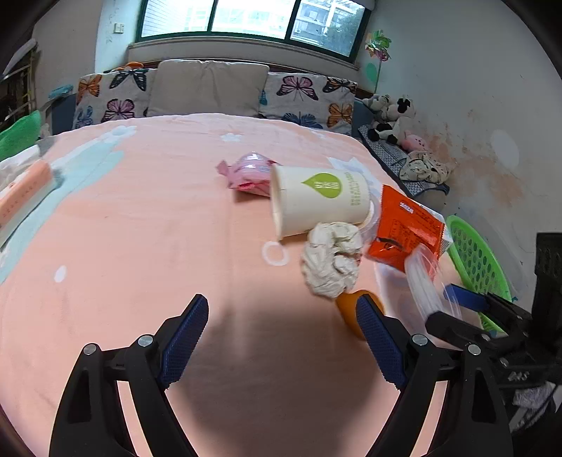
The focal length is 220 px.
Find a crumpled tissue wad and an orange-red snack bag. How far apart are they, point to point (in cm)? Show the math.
Crumpled tissue wad: at (331, 262), depth ~ 16.4 cm
Orange-red snack bag: at (404, 228), depth ~ 21.1 cm
Difference in the image plane ~ 10.2 cm
Depth difference = 21.1 - 16.4 = 4.7 cm
Straight-line distance = sqrt(difference in the image plane**2 + depth difference**2) = sqrt(10.2**2 + 4.7**2) = 11.2 cm
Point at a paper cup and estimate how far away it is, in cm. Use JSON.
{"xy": [320, 201], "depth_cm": 16.8}
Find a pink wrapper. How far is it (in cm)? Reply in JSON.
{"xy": [251, 173], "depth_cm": 22.3}
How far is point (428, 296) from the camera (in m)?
0.123
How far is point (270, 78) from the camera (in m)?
0.875
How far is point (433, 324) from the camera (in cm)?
11.4
